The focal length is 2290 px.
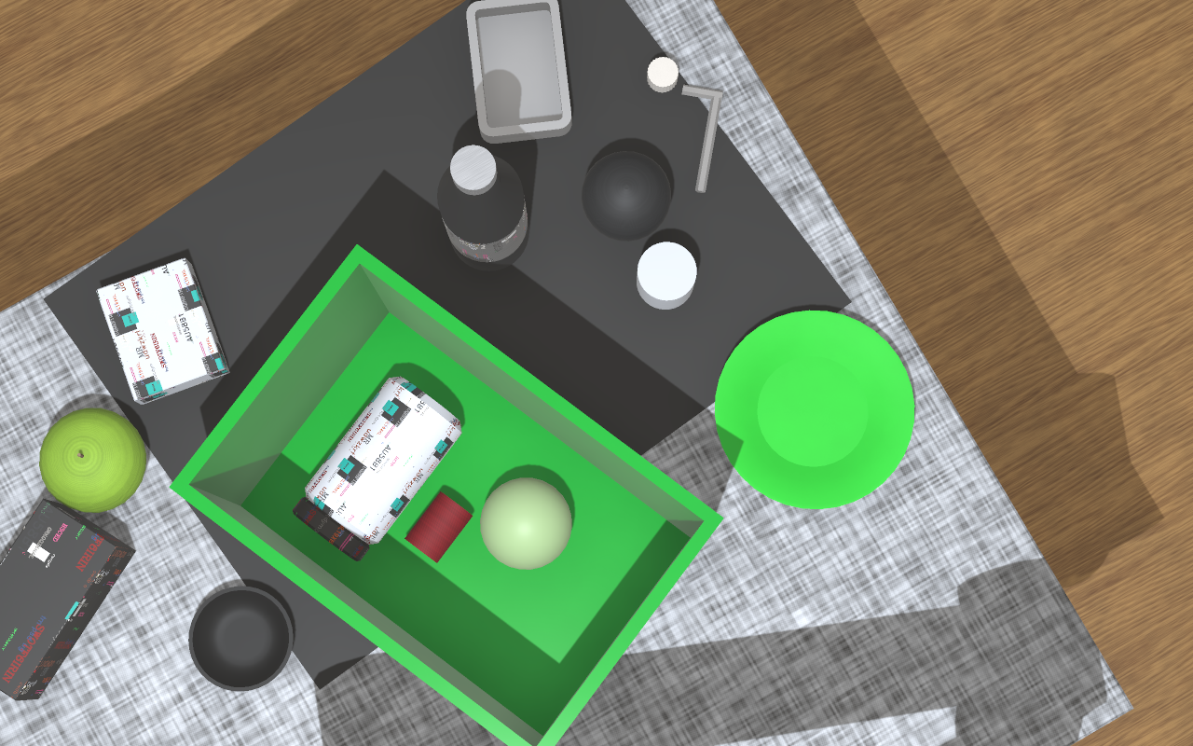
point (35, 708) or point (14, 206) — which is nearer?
point (35, 708)

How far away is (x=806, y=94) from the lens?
8.552ft

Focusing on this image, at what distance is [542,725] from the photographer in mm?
1682

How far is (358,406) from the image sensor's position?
1711 mm

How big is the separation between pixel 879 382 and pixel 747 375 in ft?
0.321

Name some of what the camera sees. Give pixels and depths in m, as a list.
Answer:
- cylinder (438, 527): 1.670 m
- jar (377, 467): 1.639 m

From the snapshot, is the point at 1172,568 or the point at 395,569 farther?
the point at 1172,568

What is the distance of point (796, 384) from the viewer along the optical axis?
1712 millimetres

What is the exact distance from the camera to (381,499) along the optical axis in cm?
164.2

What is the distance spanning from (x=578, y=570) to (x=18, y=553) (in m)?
0.404

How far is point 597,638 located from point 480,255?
0.966ft

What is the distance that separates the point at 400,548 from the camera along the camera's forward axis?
1.698 meters

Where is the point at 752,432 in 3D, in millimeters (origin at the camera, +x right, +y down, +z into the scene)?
(116, 44, 1704)

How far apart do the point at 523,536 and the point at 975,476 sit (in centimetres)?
34.5

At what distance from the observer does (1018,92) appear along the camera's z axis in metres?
2.607

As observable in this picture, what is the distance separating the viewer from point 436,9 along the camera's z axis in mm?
2619

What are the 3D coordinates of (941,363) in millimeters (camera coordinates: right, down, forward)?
(387, -11, 2569)
